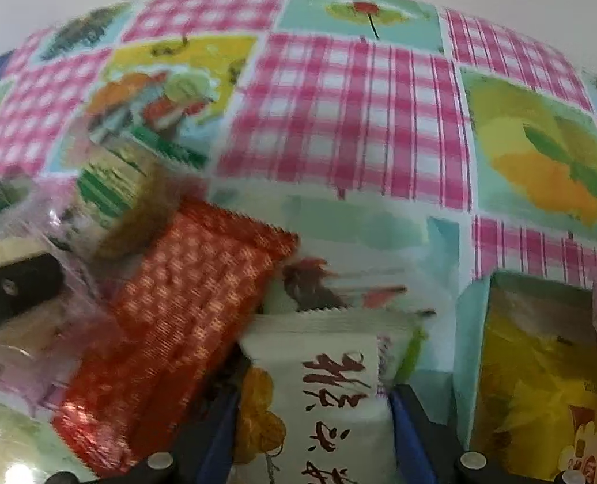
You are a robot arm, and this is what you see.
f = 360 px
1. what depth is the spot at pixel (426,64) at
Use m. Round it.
0.20
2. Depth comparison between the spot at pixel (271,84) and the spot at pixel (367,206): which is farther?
spot at pixel (271,84)
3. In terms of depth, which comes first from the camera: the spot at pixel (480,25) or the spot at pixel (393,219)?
spot at pixel (393,219)
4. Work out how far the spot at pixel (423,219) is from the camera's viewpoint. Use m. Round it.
0.15
